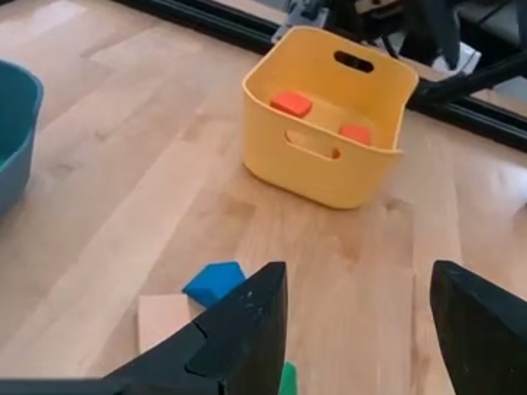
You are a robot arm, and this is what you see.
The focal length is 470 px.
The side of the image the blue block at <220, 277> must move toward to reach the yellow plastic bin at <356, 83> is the right.
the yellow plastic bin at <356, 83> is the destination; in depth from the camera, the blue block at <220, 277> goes farther
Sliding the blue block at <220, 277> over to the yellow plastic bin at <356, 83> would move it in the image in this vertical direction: up.
